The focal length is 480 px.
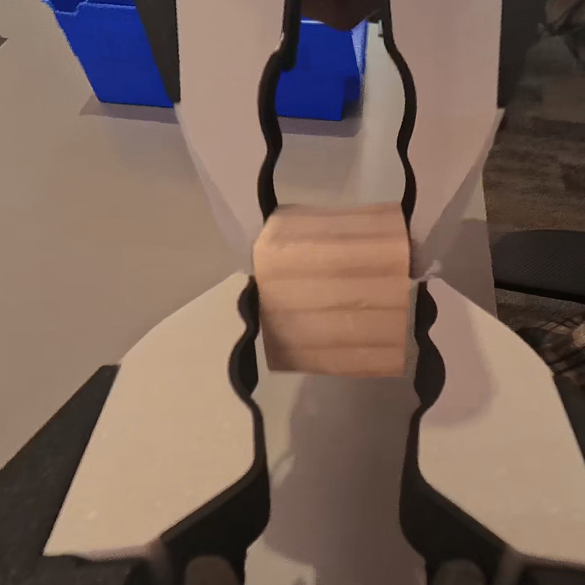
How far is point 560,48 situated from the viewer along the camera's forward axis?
2.238 m

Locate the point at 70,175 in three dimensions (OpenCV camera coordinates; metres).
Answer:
(-0.199, -0.105, 0.472)

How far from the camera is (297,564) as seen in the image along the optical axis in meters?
0.249

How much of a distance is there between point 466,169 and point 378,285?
0.041 metres

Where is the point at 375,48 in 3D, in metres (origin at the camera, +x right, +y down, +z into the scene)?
(0.115, -0.315, 0.629)

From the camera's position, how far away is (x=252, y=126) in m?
0.129

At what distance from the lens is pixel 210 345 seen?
0.099 metres

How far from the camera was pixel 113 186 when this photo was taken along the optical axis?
0.461m

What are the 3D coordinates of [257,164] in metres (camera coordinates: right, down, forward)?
(-0.008, -0.034, 0.133)

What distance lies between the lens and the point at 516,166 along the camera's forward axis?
1.677m

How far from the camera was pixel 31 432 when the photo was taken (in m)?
0.309

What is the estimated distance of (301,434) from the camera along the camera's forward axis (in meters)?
0.297

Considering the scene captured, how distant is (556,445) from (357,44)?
20.18 inches

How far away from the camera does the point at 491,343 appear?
0.314ft
